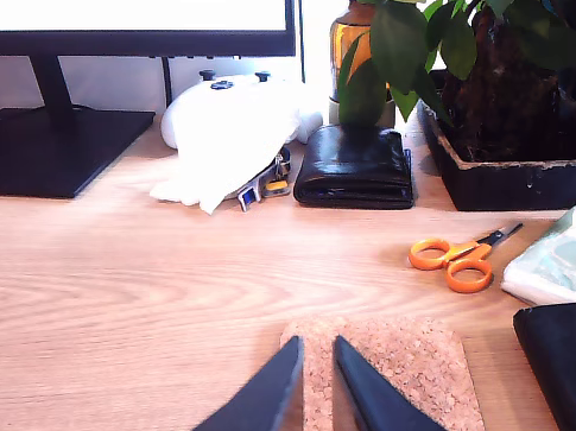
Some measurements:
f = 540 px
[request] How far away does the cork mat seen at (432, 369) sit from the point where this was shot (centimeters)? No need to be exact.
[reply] around 27 cm
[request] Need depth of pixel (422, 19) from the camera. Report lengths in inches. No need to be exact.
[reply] around 15 in
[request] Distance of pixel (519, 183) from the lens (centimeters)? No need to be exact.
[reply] around 39 cm
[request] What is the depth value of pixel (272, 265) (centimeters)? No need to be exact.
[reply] around 37 cm
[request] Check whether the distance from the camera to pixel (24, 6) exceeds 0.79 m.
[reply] nope
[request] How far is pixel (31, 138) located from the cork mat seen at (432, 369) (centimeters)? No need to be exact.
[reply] around 47 cm
